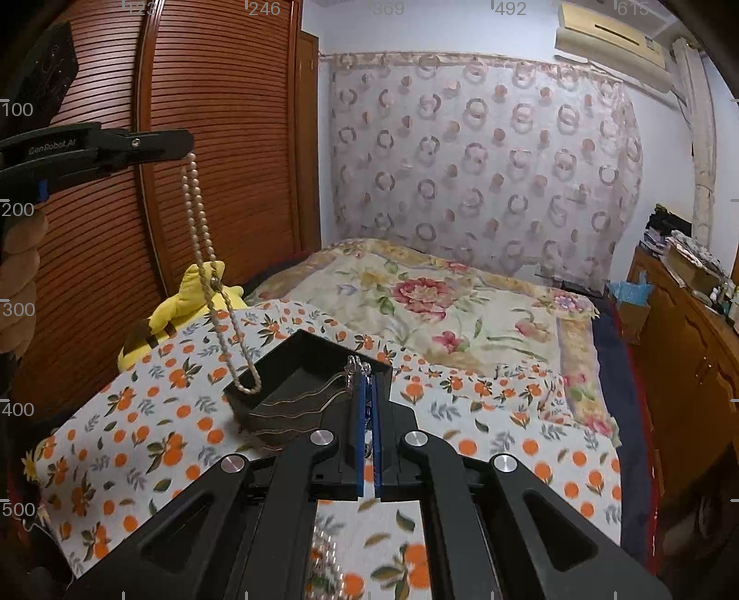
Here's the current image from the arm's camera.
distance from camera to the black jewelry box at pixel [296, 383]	34.3 cm
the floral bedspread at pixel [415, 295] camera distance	111.2 cm
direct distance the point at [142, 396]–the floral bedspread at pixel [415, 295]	97.8 cm
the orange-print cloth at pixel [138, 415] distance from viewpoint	26.8 cm
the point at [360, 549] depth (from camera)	17.7 cm
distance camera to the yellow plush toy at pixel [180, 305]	56.1 cm
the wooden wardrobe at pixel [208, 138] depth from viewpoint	72.7 cm
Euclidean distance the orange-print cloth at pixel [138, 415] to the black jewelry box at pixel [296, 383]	23.3 cm
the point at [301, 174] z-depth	121.1 cm
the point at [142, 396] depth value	29.6 cm
